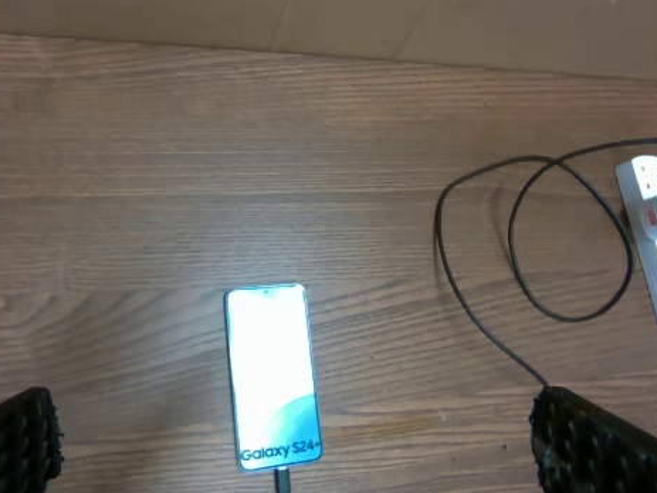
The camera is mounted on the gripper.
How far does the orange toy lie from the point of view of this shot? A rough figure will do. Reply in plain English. This photo doesn't show any orange toy.
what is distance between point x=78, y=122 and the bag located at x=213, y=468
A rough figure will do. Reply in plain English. I can't spot any bag.
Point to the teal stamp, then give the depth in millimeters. I don't see any teal stamp in this image.
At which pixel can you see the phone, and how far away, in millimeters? x=273, y=377, 409 millimetres
